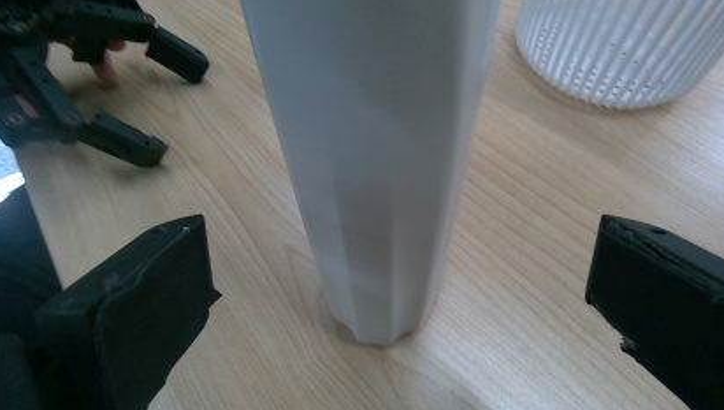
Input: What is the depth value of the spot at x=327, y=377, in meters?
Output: Around 0.161 m.
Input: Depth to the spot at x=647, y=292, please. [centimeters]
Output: Around 6.8 cm.
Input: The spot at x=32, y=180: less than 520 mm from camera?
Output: Yep
